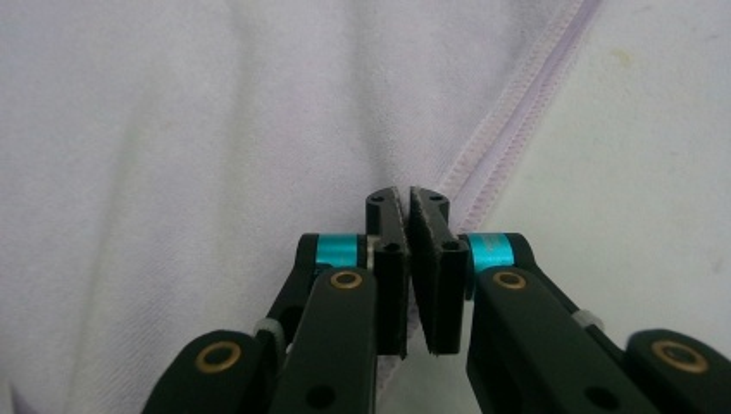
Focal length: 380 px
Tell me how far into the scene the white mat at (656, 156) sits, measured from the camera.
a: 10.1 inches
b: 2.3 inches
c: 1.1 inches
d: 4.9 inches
d: 4.9 inches
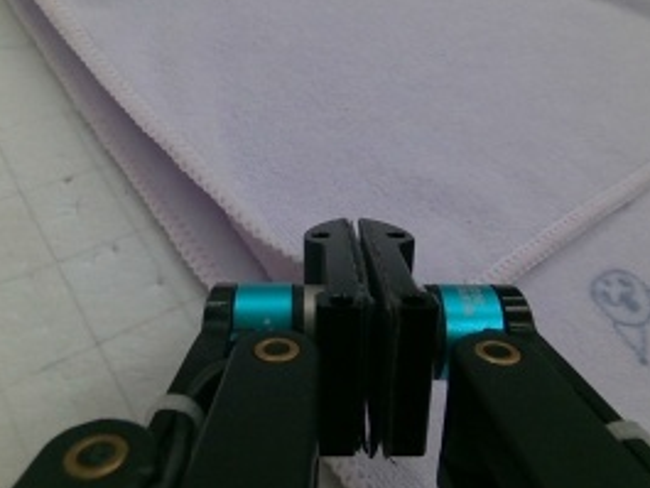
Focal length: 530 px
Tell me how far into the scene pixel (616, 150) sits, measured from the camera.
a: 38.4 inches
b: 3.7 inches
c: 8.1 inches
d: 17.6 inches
c: 8.1 inches
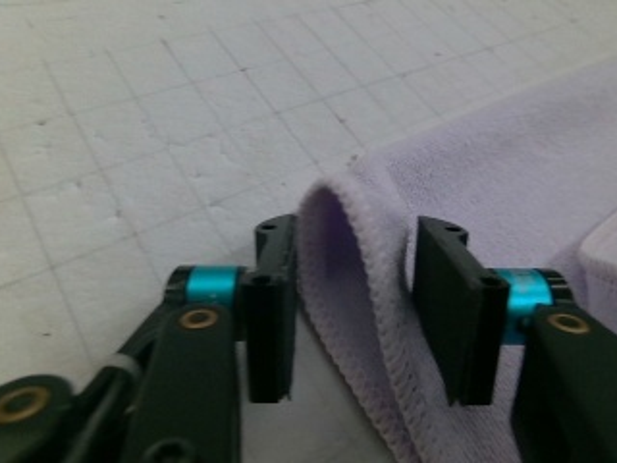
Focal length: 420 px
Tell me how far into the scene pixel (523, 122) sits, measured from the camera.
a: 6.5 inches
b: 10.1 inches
a: 6.5 inches
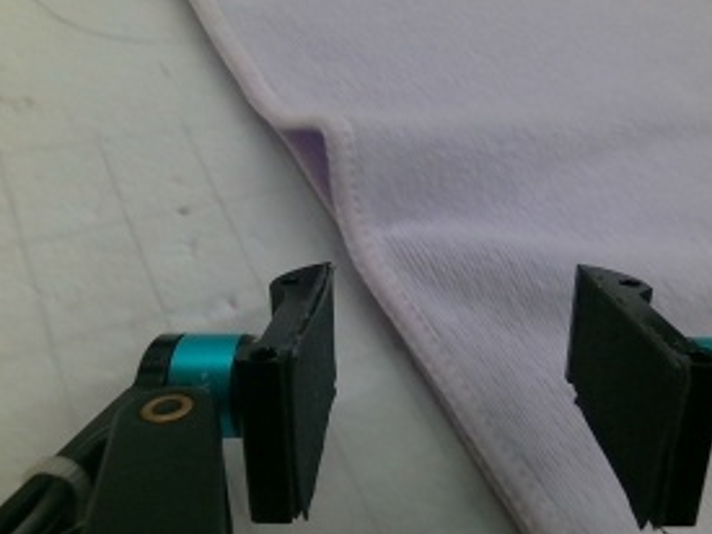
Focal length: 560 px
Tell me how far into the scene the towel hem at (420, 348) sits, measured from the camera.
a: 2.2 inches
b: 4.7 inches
b: 4.7 inches
